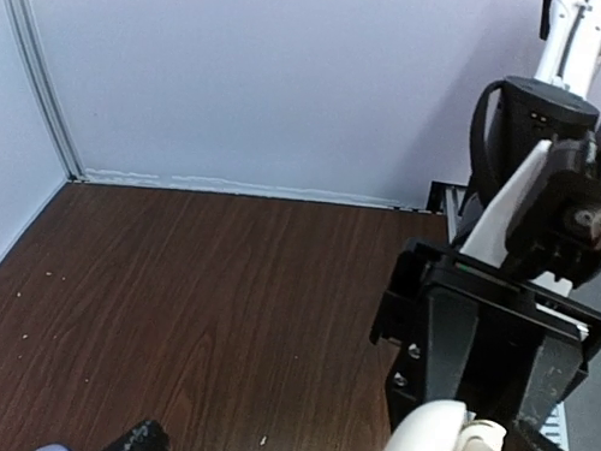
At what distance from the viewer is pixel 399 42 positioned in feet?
1.608

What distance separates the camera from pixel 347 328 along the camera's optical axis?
0.448m

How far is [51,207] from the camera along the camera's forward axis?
66.4 cm

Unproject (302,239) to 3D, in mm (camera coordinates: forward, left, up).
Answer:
(558, -3, -20)

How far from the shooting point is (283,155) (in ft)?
2.157

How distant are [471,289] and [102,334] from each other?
18.03 inches

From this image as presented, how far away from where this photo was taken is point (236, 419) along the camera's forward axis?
0.375 metres

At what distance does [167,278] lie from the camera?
0.522 m

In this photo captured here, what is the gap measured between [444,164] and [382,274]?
0.220 meters

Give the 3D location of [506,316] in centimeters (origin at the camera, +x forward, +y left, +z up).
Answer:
(13.6, -7.7, -3.4)

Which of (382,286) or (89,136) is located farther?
(89,136)

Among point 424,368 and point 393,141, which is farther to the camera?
point 393,141

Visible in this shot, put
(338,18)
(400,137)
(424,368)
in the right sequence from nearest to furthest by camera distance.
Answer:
(424,368)
(338,18)
(400,137)

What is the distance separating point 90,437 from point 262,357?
0.707 ft

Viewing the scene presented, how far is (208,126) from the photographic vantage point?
25.55 inches

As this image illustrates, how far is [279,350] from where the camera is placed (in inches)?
17.02

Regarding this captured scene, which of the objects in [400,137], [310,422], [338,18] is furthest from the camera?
[400,137]

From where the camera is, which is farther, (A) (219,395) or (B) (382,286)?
(B) (382,286)

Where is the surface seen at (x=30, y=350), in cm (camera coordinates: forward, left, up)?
(44.0, 36.1, -16.0)

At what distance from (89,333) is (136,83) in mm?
406

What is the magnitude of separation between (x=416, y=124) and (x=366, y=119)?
0.246 feet

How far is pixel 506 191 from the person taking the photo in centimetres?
13.6

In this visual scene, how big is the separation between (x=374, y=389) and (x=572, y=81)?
345 mm
